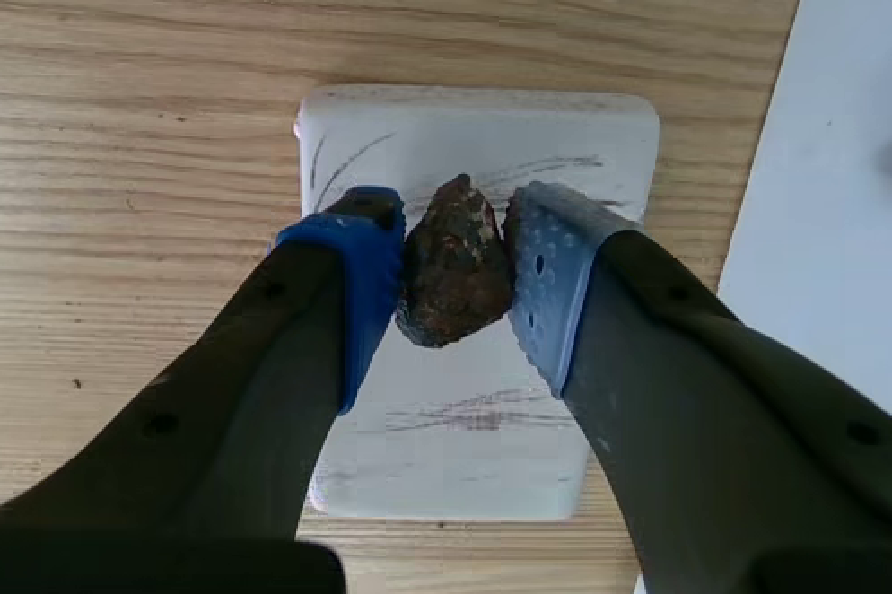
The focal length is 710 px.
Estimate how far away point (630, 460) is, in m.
0.10
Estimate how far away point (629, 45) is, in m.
0.13
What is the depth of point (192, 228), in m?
0.14
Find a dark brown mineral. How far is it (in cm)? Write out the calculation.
Location: (454, 262)
Edges: (402, 261), (508, 261)
Apparent size = 508 − 402 = 106 px
True size ≈ 2.0 cm
Distance from the camera = focal length × true size ÷ apparent size = 710 × 2.0 ÷ 106 = 13.4 cm
